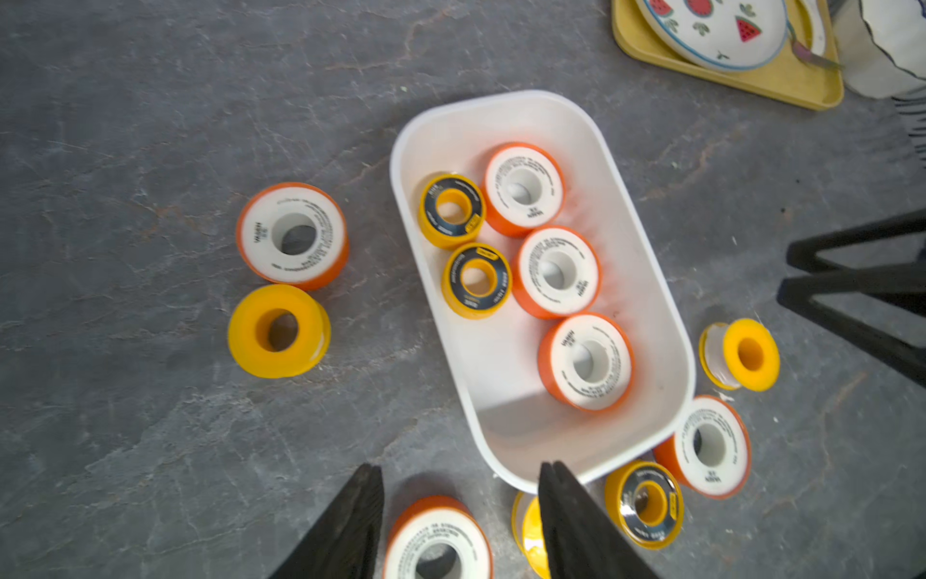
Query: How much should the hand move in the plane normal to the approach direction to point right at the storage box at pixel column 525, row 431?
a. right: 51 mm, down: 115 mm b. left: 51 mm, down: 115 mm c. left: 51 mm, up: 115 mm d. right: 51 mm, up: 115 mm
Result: a
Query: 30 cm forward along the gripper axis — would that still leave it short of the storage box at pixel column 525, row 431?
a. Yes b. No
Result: b
